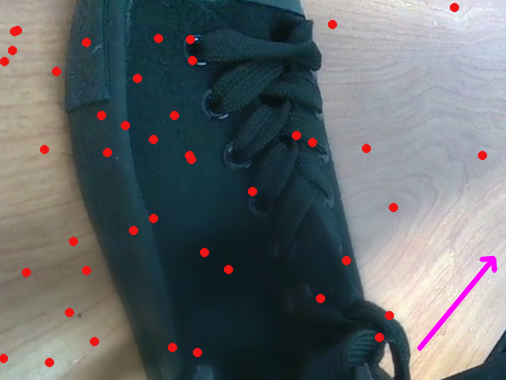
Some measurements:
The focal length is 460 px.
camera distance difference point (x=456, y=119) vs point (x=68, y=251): 8.5 inches
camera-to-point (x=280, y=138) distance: 5.6 inches
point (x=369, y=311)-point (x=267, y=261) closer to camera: point (x=369, y=311)
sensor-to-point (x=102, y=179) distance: 5.5 inches
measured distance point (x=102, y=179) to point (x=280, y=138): 2.1 inches
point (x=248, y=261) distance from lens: 5.4 inches
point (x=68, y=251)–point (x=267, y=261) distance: 2.4 inches
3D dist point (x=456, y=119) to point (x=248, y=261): 11.1 inches
